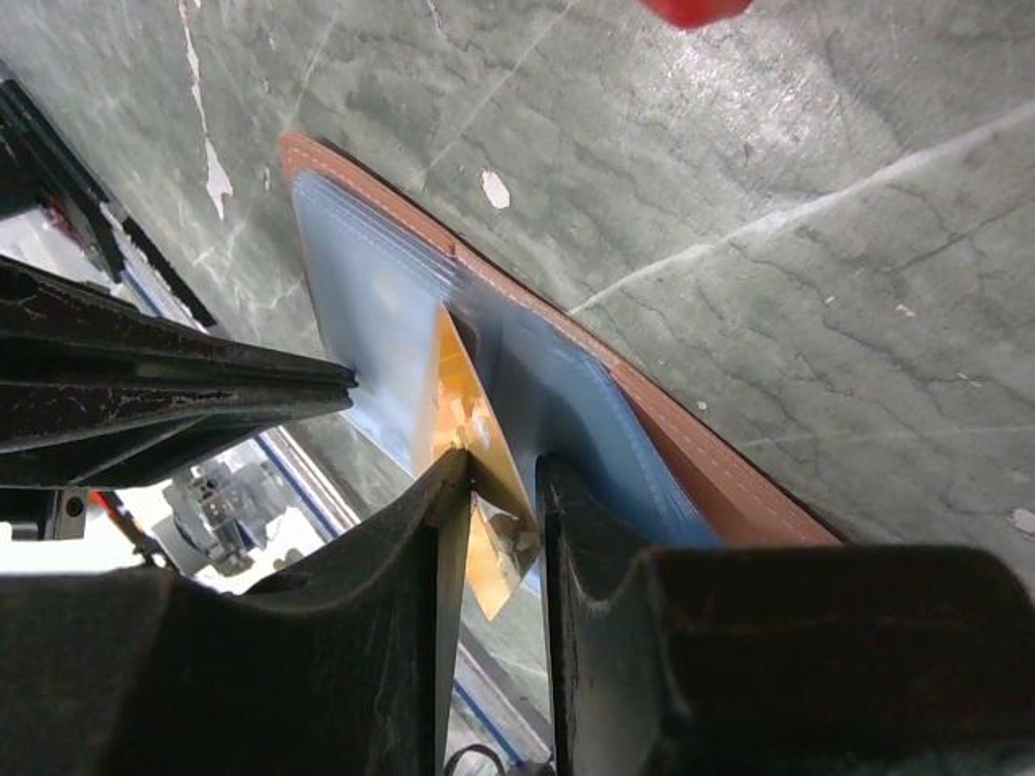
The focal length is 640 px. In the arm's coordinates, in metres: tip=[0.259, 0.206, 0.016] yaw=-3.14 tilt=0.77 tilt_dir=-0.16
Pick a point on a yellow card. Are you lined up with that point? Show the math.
Yellow card: pixel (505, 529)
Spot straight below the gripper: (516, 455)
Gap right in the image ≈ 0.009 m
Gap up in the image ≈ -0.009 m
Image right, in the arm's axes = (cos(yaw), sin(yaw)) = (cos(-3.14), sin(-3.14)) = (-1.000, -0.002)
Image up, in the arm's axes = (-sin(yaw), cos(yaw)) = (0.002, -1.000)
Move = gap right × image right + gap up × image up = 0.009 × (-1.000, -0.002) + (-0.009) × (0.002, -1.000) = (-0.009, 0.009) m
Target = tip + move = (0.259, 0.206) + (-0.009, 0.009) = (0.250, 0.215) m
Length of the move = √((-0.009)² + 0.009²) = 0.013 m
Lined up (within 0.02 m)? 0.013 < 0.02, so yes
